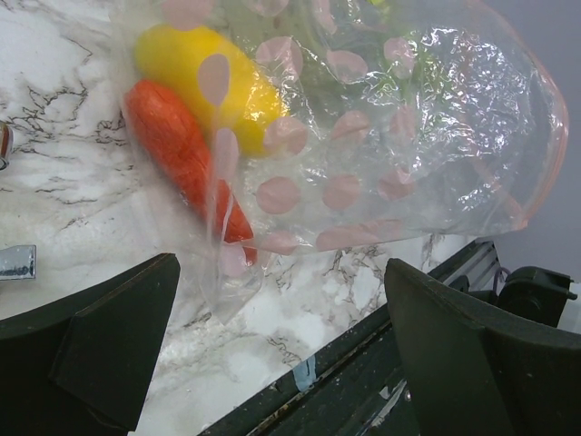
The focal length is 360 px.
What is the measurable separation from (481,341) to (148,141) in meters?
0.201

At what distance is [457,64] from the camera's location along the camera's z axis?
0.238 meters

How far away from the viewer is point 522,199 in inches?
11.66

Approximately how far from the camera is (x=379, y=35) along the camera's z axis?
213 millimetres

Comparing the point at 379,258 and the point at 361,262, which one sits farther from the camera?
the point at 379,258

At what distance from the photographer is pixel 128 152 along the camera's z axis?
0.228m

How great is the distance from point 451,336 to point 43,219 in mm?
200

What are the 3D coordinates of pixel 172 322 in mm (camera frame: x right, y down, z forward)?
(-77, 64, 226)

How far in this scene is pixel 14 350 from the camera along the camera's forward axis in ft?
0.207

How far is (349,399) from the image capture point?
1.102ft

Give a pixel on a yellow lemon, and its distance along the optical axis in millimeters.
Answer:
(204, 68), 187 millimeters

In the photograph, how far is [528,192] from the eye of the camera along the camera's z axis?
0.293 meters

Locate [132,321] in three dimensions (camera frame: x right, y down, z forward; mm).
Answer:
(-49, 30, 109)

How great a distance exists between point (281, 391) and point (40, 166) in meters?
0.228

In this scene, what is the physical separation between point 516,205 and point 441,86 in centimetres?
13.6

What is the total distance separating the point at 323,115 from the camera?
19.3cm

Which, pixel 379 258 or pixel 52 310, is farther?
pixel 379 258

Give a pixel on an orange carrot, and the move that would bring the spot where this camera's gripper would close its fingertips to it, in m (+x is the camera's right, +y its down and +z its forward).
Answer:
[177, 146], offset (-0.064, -0.065, 0.067)

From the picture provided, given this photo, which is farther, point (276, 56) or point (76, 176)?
point (76, 176)
